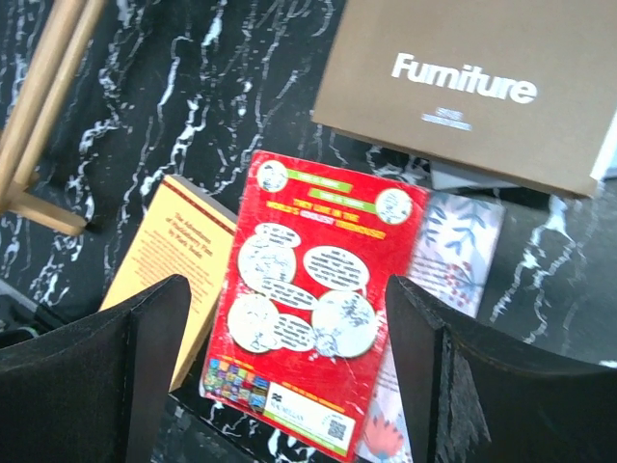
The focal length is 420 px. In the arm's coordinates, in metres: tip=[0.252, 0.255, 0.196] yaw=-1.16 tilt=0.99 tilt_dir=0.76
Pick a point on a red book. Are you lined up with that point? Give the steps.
Red book: pixel (330, 219)
Where the gripper would land if lowered vertically: (405, 266)
Error right in the image ≈ -0.041 m
Error up in the image ≈ 0.034 m
Image right, in the arm's axes = (cos(yaw), sin(yaw)) = (cos(-1.16), sin(-1.16)) = (0.399, -0.917)
Image up, in the arm's axes = (-sin(yaw), cos(yaw)) = (0.917, 0.399)
Move = error right * image right + error up * image up = -0.041 * (0.399, -0.917) + 0.034 * (0.917, 0.399) = (0.015, 0.051) m
New position = tip + move = (0.252, 0.255) + (0.015, 0.051) = (0.267, 0.306) m
Distance to move = sqrt(0.015^2 + 0.051^2) = 0.053 m
Lined up (within 0.02 m)? 0.053 >= 0.02, so no
